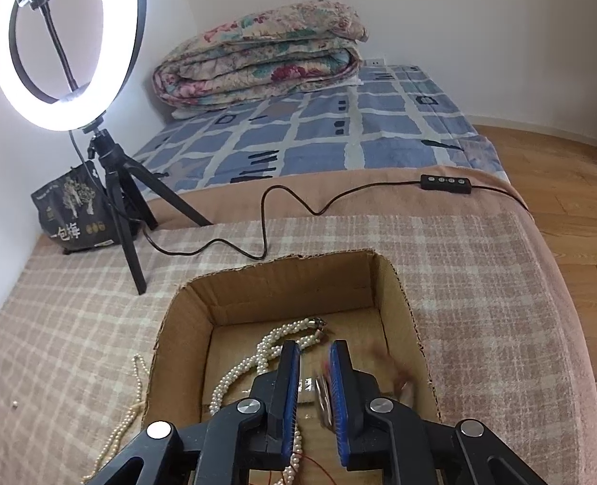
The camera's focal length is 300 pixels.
Relative to the camera, the point at column 118, row 131 sits at a depth of 81.6 centimeters.
The point at column 515, row 116 has a depth from the camera of 113.5 centimeters.
The actual distance between the point at column 408, row 115 and the point at column 118, row 131 is close to 88.8 centimeters.
The point at column 420, row 62 sits 112.1 centimeters from the camera.
From the lens, the point at column 408, row 115 is about 61.7 centimeters away.
Measured from the camera, the point at column 490, row 56 is 97.8 centimeters away.
